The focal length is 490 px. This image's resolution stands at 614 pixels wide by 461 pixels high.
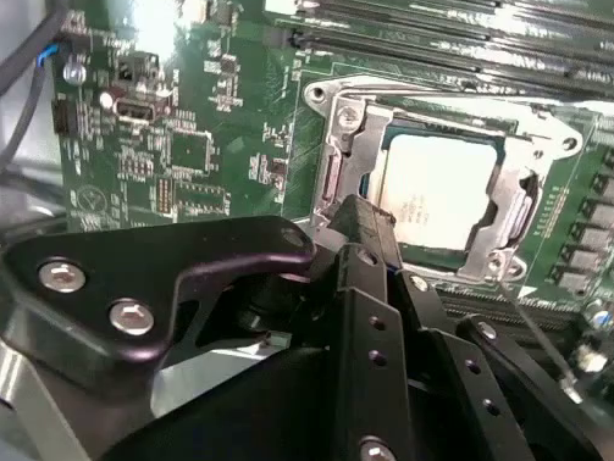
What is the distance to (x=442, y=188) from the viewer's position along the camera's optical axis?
0.587ft

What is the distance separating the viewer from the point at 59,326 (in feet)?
0.220

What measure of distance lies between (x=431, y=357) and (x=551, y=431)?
0.030 meters

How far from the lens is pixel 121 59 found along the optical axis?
6.91 inches

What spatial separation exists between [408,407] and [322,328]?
2.9 centimetres

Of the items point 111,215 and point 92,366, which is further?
point 111,215

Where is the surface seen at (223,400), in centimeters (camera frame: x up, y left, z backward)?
(-2.5, 1.2, -7.1)

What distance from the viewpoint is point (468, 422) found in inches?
3.12

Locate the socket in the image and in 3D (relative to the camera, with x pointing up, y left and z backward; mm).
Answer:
(341, 161), at (25, -13, -181)

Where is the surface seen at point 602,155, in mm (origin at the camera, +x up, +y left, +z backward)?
(28, -111, -177)

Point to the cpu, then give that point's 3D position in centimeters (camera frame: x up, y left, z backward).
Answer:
(433, 192), at (1.4, -4.8, -18.0)

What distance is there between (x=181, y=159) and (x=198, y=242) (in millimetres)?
103

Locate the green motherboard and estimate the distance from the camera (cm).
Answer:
[184, 143], 18.9 cm

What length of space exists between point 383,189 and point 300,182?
33 millimetres

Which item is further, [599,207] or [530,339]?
[530,339]

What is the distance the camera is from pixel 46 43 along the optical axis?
15.4 cm

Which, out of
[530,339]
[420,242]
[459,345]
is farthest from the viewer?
[530,339]

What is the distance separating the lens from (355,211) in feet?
0.516

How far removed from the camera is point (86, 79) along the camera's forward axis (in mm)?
181

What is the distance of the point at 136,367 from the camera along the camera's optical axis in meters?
0.069
